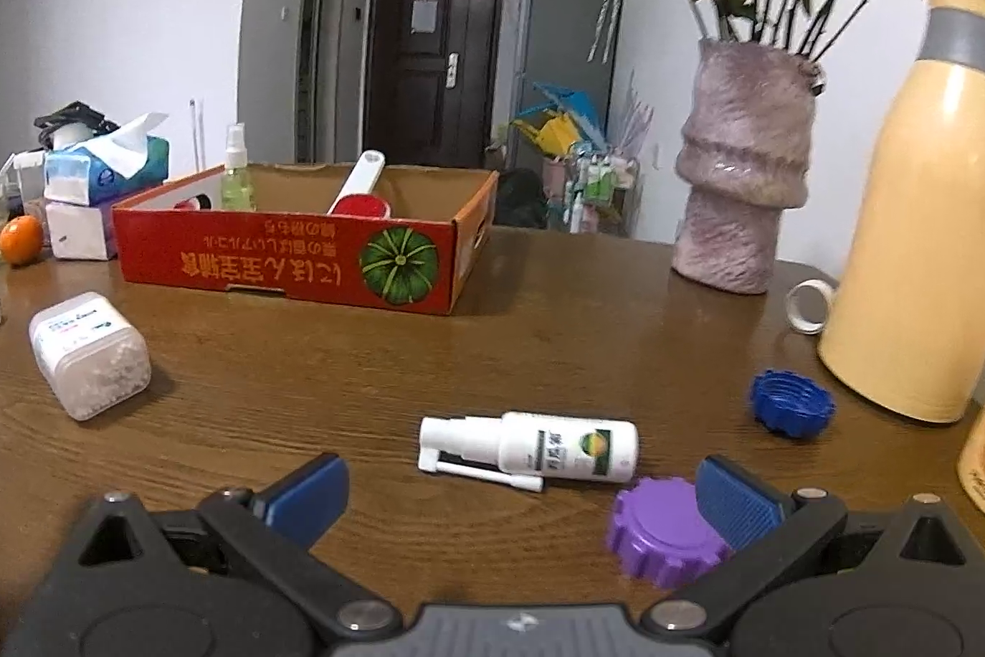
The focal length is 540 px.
> Does the white nasal spray bottle come in narrower than 20 millimetres? (yes/no)
no
> Which is it in the photo: is the tape roll up or down from the purple cap near <659, 529>?
up
> The red cardboard box near <287, 267> is the goal: which vertical direction on screen gets the white nasal spray bottle there?
up
